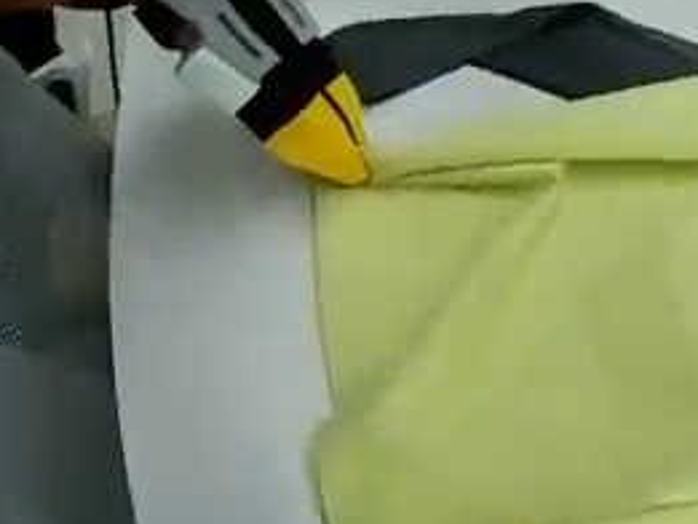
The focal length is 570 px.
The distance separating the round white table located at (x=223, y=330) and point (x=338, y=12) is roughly 0.29m.
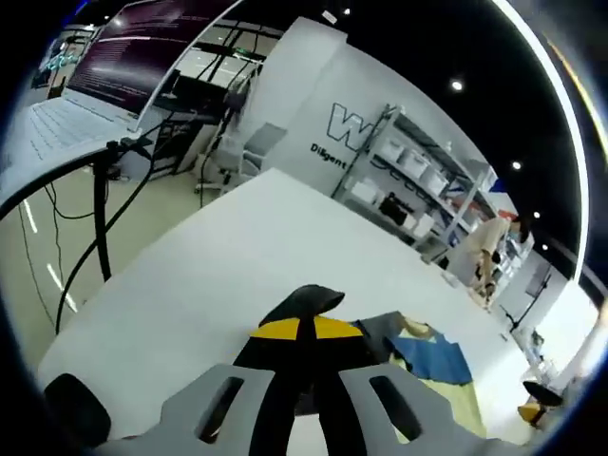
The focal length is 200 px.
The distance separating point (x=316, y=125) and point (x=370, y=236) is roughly 2.04m.
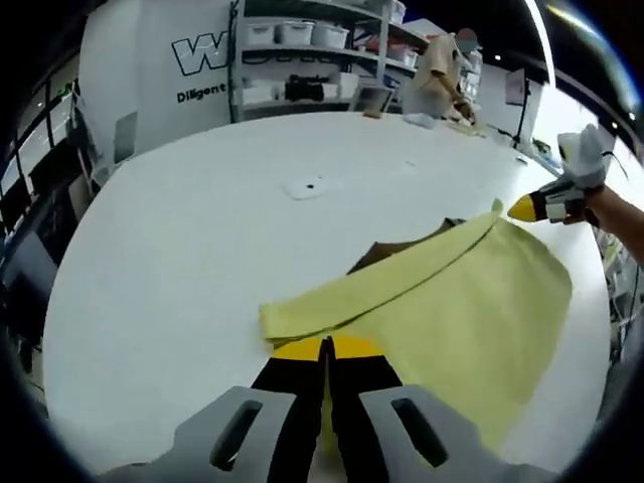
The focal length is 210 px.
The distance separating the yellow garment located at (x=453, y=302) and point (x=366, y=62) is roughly 3.18m.
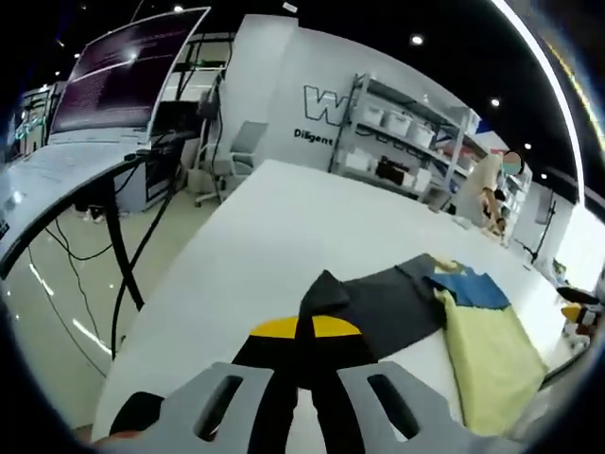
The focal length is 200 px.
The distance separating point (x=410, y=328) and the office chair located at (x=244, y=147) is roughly 2.09m.
